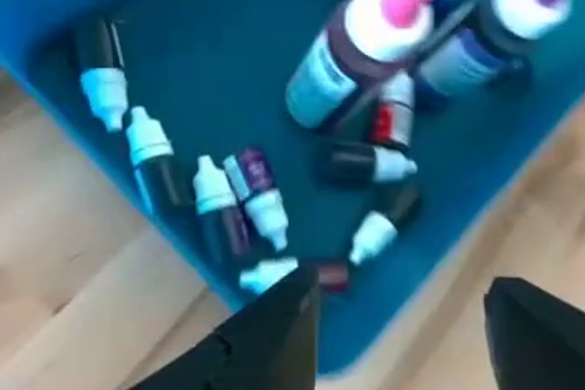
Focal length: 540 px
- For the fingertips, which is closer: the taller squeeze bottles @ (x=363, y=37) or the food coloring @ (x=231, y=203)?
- the taller squeeze bottles
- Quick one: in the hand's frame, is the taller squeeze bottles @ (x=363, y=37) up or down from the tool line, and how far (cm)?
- 4.4cm up
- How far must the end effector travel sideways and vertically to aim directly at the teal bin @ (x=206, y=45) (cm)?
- 8.5cm to the left; 3.7cm up
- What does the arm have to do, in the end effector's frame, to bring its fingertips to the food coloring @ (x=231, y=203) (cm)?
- 6.6cm to the left; 2.6cm down; 12.3cm forward
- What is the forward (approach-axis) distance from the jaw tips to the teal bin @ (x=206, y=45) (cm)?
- 17.4cm
